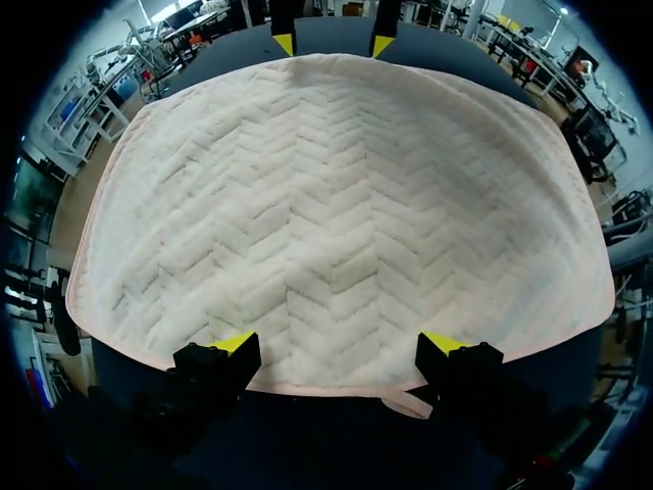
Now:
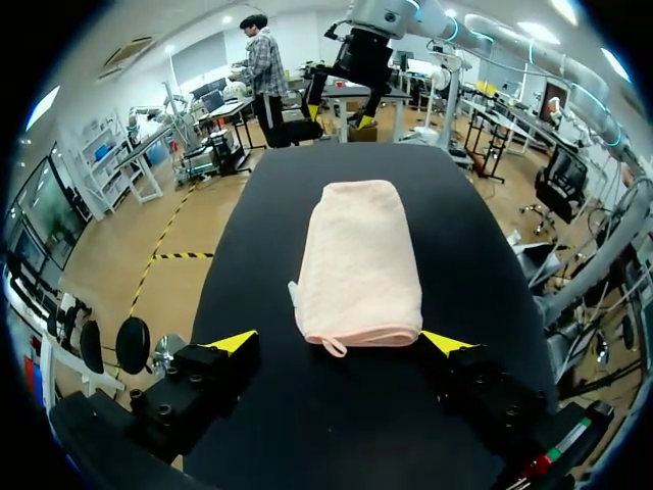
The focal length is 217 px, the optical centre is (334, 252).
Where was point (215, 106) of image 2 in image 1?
[183, 22]
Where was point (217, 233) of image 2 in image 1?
hidden
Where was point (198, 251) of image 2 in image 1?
hidden
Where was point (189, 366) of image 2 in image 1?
on the gripper
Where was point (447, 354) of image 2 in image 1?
on the gripper
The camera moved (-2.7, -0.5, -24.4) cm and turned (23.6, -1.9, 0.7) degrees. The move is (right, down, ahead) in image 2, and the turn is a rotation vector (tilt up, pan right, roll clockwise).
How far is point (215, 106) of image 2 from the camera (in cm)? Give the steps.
Match in image 1: (183, 22)
Lens distortion: too large to triangulate
Depth by eye: about 151.0 cm
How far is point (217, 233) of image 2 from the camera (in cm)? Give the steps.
Match in image 1: hidden, so can't triangulate
Depth by eye: about 145.4 cm
